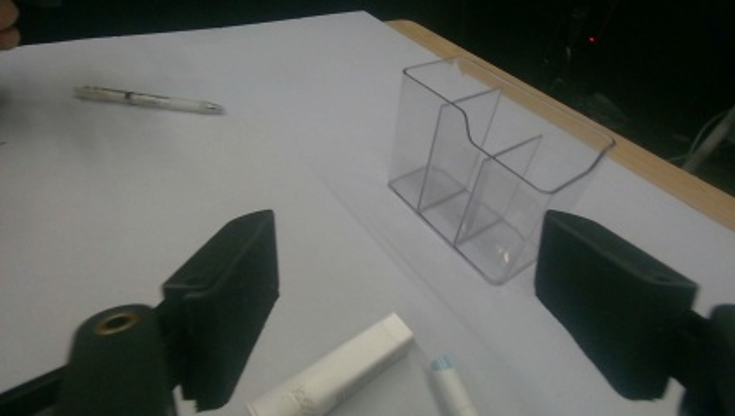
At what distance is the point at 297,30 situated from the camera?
57.0cm

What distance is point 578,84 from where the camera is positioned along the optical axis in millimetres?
2011

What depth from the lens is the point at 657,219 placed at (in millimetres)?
322

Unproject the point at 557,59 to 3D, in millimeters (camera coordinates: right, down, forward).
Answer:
(958, -747, 1889)

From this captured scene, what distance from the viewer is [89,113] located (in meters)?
0.36

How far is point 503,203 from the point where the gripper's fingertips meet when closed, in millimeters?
133

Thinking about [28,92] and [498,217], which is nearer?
[498,217]

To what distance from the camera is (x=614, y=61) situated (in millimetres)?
1817

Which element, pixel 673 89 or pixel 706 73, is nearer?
pixel 706 73

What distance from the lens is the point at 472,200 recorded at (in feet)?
0.80

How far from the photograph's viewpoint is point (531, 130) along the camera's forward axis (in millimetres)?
270

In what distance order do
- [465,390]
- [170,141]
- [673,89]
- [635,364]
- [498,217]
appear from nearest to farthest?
1. [635,364]
2. [465,390]
3. [498,217]
4. [170,141]
5. [673,89]

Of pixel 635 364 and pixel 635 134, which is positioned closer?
pixel 635 364

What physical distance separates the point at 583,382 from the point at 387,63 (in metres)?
0.43

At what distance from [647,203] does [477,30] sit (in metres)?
1.50

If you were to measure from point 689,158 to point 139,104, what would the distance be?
5.998 feet

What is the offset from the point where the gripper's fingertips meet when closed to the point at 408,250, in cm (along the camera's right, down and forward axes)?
(2.1, 2.4, 16.1)

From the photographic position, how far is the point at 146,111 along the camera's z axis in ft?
1.22

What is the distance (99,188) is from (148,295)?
119 millimetres

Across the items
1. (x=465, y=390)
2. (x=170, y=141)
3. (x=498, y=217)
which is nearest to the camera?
(x=465, y=390)

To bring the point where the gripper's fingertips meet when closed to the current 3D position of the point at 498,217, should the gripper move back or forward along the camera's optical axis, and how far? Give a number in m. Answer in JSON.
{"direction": "forward", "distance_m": 0.118}

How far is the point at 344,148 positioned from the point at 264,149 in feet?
0.24

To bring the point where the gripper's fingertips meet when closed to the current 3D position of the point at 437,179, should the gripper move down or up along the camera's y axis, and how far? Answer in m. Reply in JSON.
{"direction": "up", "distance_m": 0.026}

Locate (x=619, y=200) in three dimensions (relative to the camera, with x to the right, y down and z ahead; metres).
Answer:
(0.227, -0.007, 0.336)

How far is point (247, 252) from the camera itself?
2.91 inches

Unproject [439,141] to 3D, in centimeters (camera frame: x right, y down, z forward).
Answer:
(4.8, -4.4, 25.1)

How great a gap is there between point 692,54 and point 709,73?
0.345 feet
